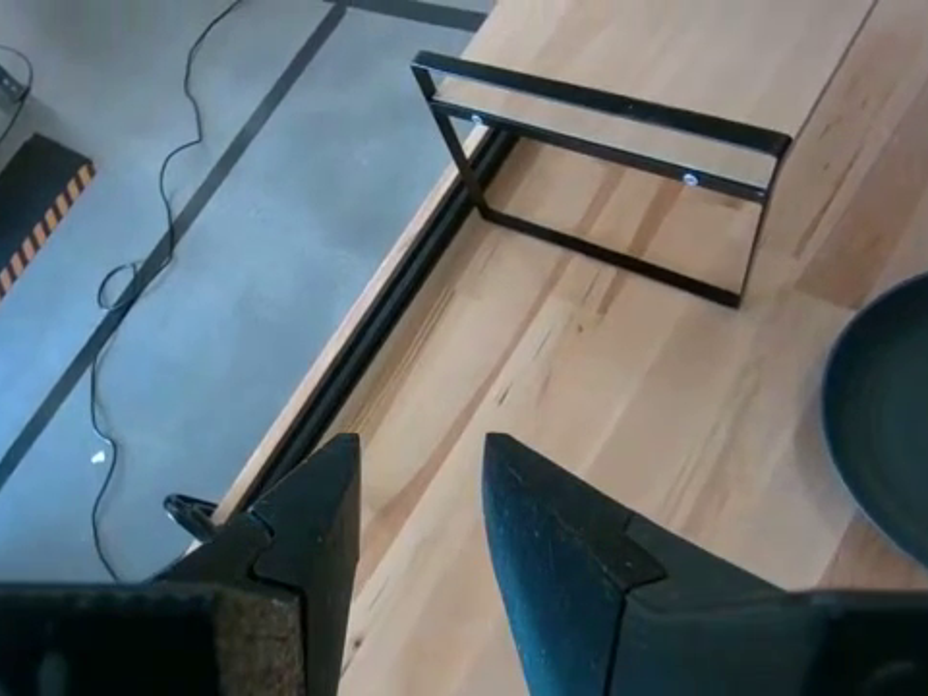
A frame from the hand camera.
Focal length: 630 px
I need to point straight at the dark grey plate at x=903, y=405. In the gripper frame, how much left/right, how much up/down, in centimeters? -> 29.3 centimeters right, then 9.4 centimeters down
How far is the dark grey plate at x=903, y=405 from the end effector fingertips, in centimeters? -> 38.3 centimeters
